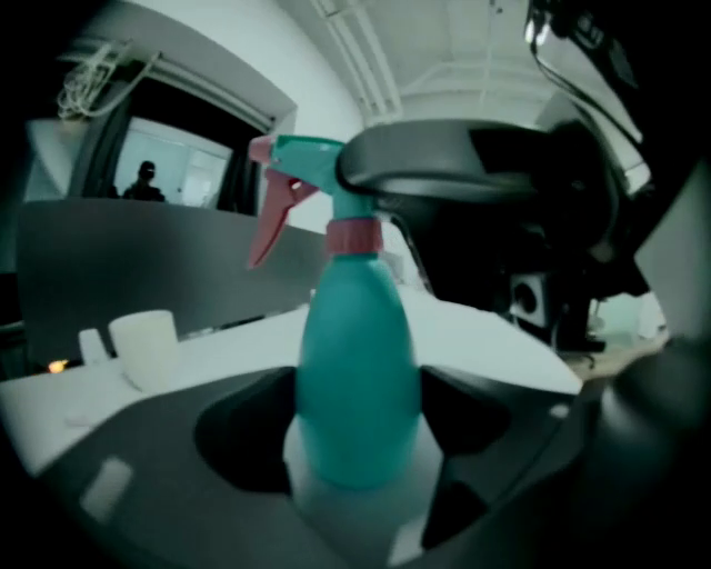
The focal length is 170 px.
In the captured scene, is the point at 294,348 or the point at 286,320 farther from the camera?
the point at 286,320

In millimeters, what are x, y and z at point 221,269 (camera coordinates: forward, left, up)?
(285, 275, 30)

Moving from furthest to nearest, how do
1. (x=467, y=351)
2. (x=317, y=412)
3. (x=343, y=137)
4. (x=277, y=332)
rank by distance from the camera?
(x=343, y=137) > (x=277, y=332) > (x=467, y=351) > (x=317, y=412)

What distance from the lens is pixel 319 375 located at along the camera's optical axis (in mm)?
66

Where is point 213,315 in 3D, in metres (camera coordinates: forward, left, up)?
(0.273, 0.287, -0.062)

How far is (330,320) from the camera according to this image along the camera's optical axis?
70 mm

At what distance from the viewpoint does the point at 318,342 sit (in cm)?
7.0

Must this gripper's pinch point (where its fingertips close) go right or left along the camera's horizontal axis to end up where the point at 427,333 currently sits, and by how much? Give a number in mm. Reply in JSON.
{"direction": "right", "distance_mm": 124}

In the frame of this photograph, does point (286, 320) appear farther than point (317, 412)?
Yes

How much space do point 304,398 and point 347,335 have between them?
40mm

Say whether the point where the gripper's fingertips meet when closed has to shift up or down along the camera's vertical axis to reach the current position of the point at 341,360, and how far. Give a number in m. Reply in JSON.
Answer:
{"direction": "up", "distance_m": 0.022}

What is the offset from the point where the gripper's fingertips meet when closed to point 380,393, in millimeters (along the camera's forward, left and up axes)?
(-49, -2, 9)

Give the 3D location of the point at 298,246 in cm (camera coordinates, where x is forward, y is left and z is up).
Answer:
(47.2, 17.4, 11.2)

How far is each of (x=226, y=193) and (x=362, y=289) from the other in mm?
1148

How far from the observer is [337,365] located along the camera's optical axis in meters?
0.065

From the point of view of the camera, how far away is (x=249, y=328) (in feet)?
1.060

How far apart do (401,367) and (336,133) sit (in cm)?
145.5

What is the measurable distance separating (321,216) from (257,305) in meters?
0.662

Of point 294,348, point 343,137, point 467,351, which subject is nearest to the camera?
point 467,351

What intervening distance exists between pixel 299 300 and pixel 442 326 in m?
0.388

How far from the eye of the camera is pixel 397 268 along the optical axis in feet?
5.018

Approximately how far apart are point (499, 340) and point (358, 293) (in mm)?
304

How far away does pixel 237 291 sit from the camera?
0.317 metres

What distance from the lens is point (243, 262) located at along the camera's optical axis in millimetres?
328

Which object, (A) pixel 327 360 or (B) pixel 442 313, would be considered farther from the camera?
(B) pixel 442 313

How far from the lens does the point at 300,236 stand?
18.85 inches

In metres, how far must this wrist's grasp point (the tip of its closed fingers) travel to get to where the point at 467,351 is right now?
0.188
